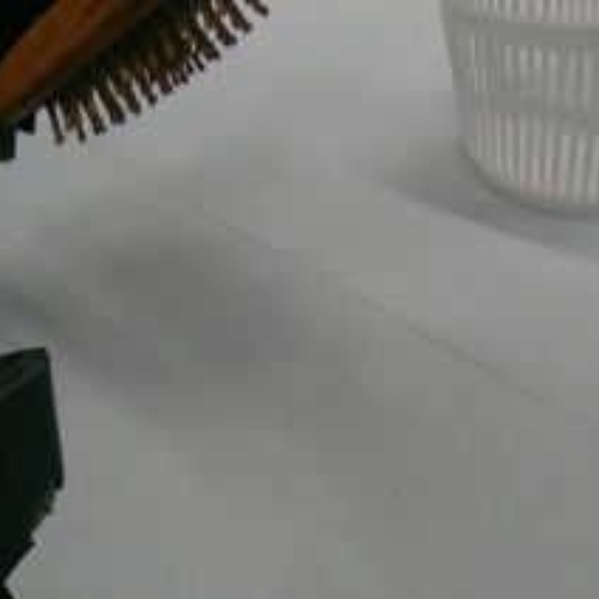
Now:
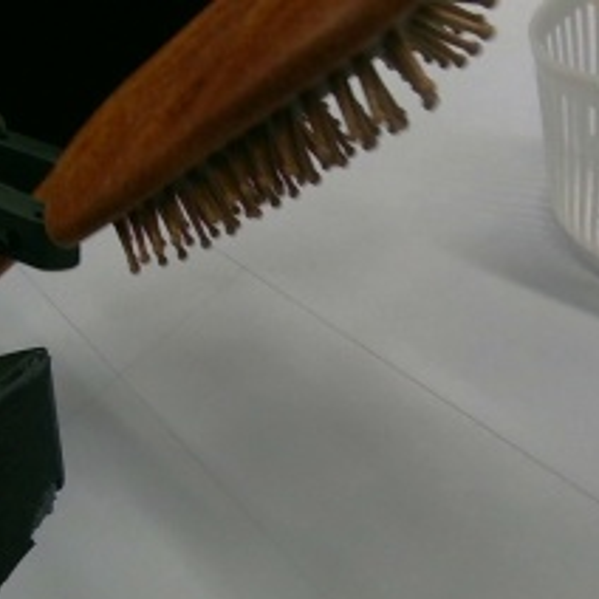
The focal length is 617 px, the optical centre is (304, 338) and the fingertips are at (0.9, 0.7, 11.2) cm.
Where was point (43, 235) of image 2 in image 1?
out of view
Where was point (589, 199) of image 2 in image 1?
[487, 125]
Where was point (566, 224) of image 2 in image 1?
[471, 150]
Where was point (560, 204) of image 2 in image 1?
[468, 135]
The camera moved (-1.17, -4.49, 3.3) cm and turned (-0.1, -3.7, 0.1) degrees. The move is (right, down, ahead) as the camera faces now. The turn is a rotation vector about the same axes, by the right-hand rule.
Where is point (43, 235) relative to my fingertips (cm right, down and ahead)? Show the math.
Same point in image 1: out of view, so can't triangulate
Estimated depth: about 18.6 cm
Right of the camera = (x - centre x) * depth / focal length = (43 - 304) * 18.6 / 617 = -7.9 cm
Down from the camera = (y - centre y) * depth / focal length = (235 - 338) * 18.6 / 617 = -3.1 cm
Offset = (right, down, depth) - fingertips = (-7.9, -3.1, 18.6) - (0.9, 0.7, 11.2) = (-8.8, -3.8, 7.4) cm
If I closed now, would that point be between the fingertips? no
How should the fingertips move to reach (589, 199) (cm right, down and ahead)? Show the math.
Same point in image 1: (487, 125)
Lens distortion: small
With the camera's turn undone = (487, 125) rotated by (0.1, 3.7, -0.1) degrees = (531, 119)
Disparity in y = 119 - 199 = -80 px
Pixels from centre = 119 - 338 = -219 px
Depth = (focal length * move down - pixels from centre * move ahead) / disparity = (617 * (-4.49) - (-219) * 3.3) / (-80) = (-2770.33 - (-722.7)) / (-80) = -2047.63 / (-80) = 25.6 cm
Right of the camera = (x - centre x) * depth / focal length = (589 - 304) * 25.6 / 617 = 11.8 cm
Down from the camera = (y - centre y) * depth / focal length = (199 - 338) * 25.6 / 617 = -5.8 cm
Offset = (right, down, depth) - fingertips = (11.8, -5.8, 25.6) - (0.9, 0.7, 11.2) = (10.9, -6.5, 14.4) cm
If I closed now, would that point be between the fingertips? no
